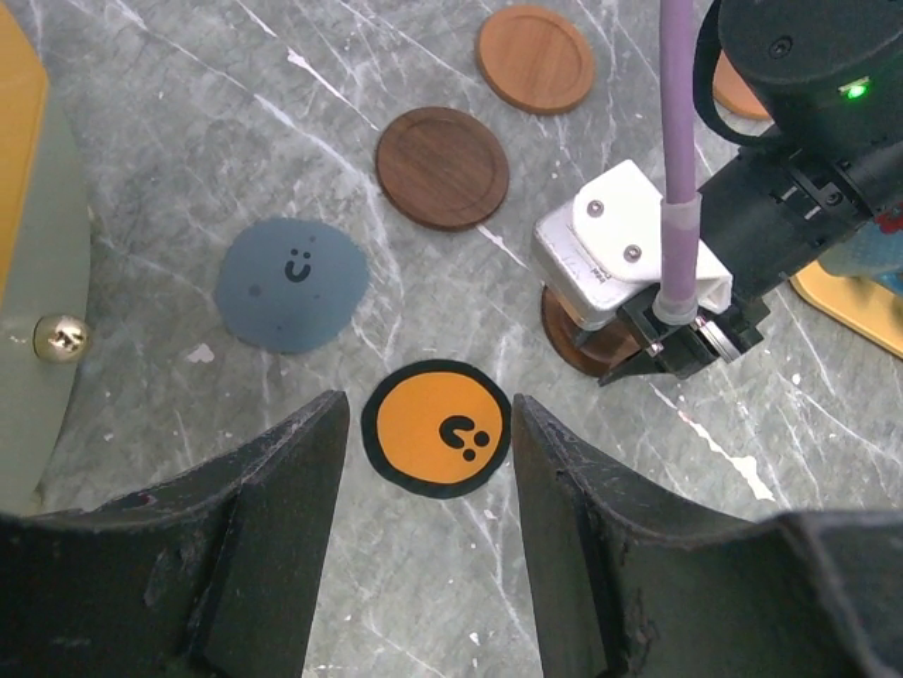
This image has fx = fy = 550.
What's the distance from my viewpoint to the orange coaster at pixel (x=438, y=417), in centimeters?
Depth: 33.1 cm.

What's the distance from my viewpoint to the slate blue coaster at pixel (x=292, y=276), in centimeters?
Depth: 33.3 cm.

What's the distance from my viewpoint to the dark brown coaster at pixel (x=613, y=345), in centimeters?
Depth: 34.4 cm.

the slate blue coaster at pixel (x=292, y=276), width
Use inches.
About 3.2 in, judging by the image.

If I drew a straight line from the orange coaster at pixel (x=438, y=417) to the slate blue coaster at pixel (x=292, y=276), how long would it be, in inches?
~4.8 in

